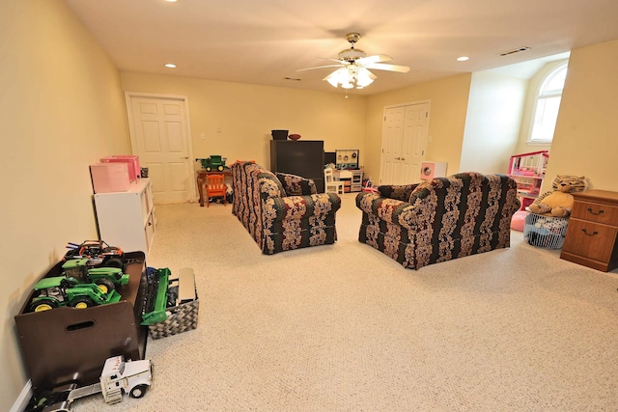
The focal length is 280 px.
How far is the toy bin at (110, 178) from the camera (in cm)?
274.0
